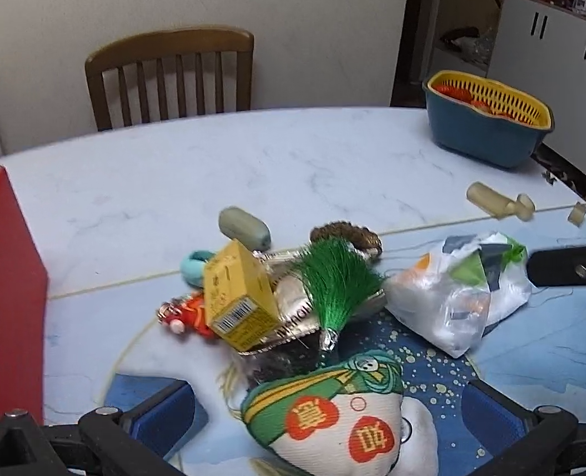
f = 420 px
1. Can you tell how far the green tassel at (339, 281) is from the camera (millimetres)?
246 millimetres
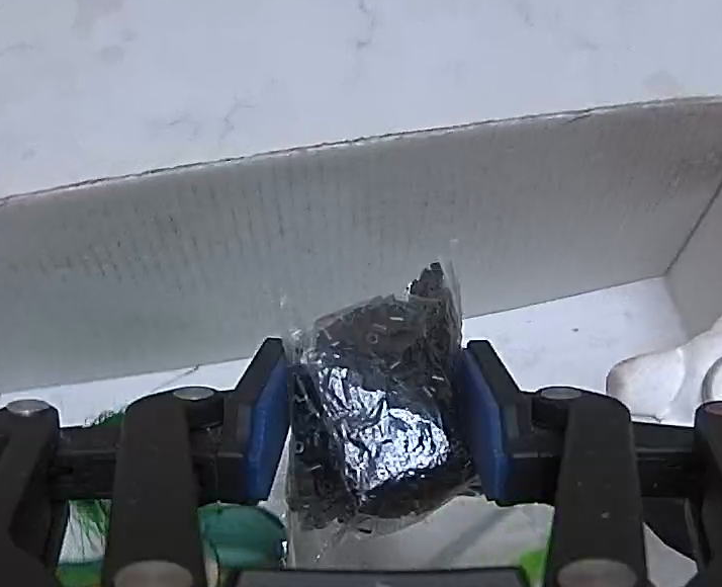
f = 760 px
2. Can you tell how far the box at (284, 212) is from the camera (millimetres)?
214 millimetres
